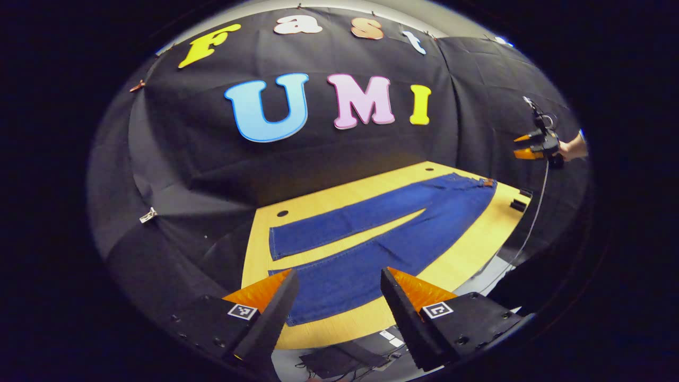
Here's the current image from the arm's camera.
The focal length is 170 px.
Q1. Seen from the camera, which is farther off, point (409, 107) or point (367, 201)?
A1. Point (409, 107).

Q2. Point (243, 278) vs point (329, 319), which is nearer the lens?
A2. Point (329, 319).

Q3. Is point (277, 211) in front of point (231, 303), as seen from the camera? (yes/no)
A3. No.

